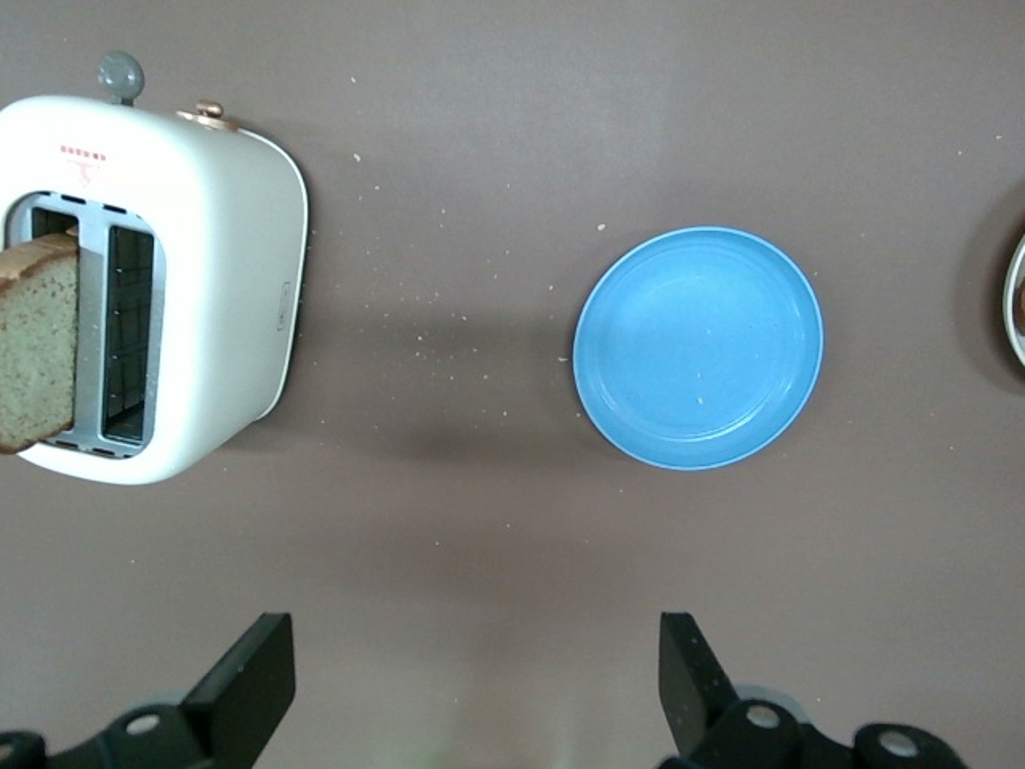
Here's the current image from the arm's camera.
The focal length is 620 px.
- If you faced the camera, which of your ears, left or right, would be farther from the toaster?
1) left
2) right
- 1) left
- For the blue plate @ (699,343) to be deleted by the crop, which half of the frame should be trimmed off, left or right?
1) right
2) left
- 1) right
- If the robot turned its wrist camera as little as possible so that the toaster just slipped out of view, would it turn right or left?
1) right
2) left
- 1) right
